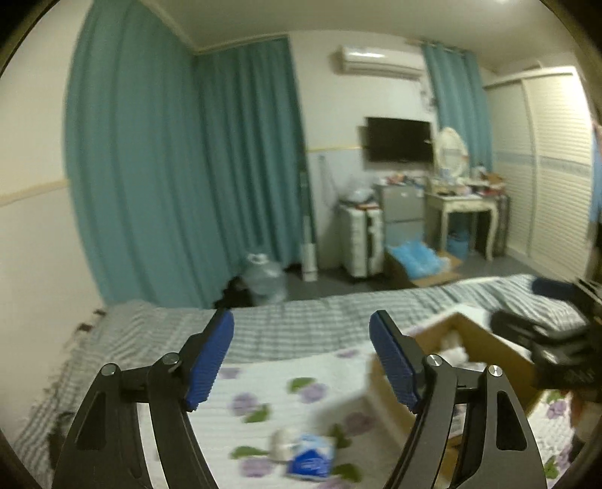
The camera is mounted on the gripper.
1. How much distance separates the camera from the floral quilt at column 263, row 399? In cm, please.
32.9 cm from the camera.
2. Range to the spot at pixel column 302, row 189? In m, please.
2.074 m or so.
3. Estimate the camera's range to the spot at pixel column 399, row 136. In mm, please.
1806 mm from the camera.
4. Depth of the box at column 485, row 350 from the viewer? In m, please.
Around 0.250 m.
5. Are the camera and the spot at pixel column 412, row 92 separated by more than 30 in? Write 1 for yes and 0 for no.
1
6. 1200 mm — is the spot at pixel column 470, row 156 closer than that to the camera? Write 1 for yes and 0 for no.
0
